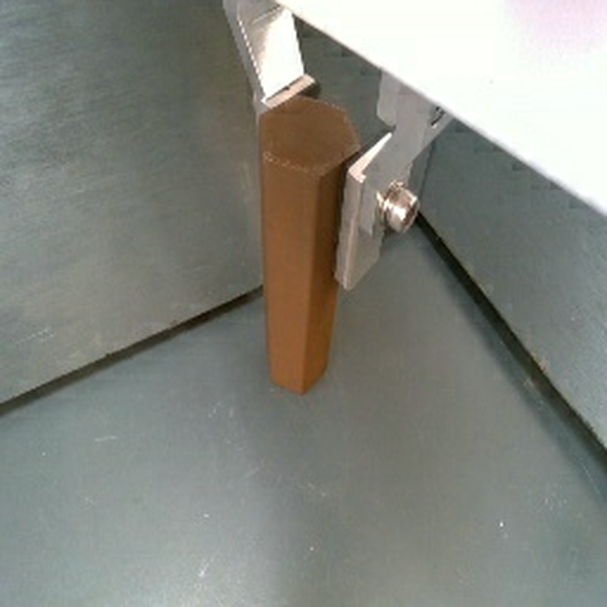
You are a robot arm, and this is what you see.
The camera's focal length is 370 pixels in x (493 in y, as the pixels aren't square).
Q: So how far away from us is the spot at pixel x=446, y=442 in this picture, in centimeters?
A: Approx. 17.5 centimeters.
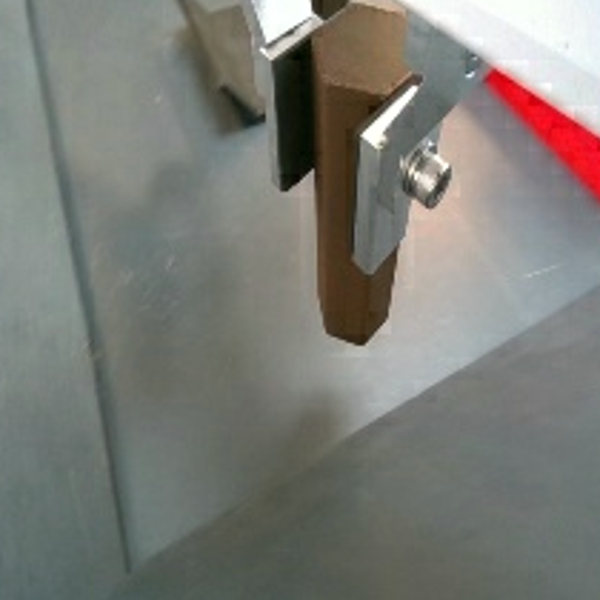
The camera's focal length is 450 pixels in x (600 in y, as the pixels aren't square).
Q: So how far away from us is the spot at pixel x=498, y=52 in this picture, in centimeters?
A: Approx. 6.7 centimeters.
